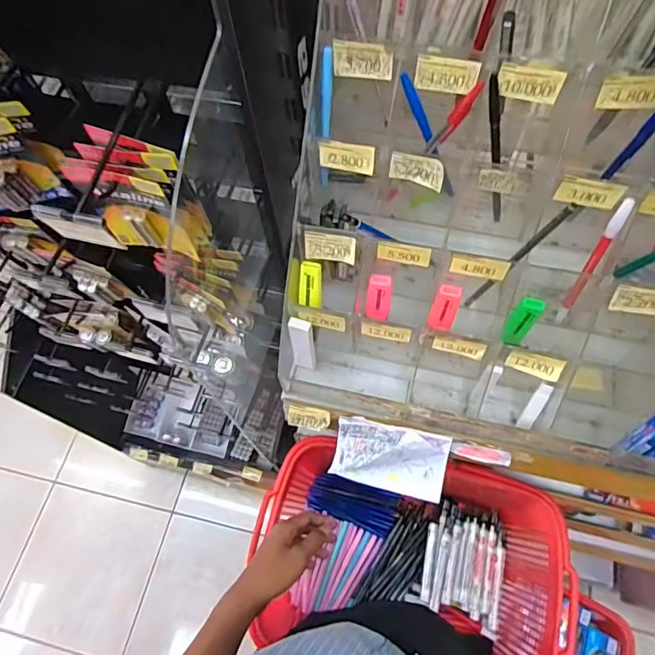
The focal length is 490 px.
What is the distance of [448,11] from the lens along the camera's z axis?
1.411 ft

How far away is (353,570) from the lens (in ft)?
2.671

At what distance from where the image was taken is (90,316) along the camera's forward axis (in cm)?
70.3

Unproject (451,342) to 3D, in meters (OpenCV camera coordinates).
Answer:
(0.126, 0.016, 0.496)

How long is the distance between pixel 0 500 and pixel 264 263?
159.2 cm

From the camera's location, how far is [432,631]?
53.5 centimetres

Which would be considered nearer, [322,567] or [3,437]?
[322,567]

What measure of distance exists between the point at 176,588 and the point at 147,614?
0.101m

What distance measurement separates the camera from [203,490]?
1.555 meters

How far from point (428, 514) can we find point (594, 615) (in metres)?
0.683

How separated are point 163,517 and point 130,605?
263mm

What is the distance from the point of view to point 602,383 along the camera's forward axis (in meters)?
0.546

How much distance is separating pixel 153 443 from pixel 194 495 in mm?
273

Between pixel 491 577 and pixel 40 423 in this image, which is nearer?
pixel 491 577

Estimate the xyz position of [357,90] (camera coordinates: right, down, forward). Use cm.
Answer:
(3.1, -24.7, 50.8)

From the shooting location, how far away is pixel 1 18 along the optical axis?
1.755 ft

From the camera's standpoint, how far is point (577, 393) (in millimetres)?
562

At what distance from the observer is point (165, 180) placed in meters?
0.378

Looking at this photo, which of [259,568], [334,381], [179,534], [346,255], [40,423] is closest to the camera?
[346,255]

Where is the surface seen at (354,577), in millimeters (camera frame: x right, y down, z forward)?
(45, 416, 810)

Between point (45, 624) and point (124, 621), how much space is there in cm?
27.0

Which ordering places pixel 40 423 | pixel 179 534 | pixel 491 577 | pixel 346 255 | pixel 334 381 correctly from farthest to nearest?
1. pixel 40 423
2. pixel 179 534
3. pixel 491 577
4. pixel 334 381
5. pixel 346 255

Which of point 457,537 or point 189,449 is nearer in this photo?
point 457,537
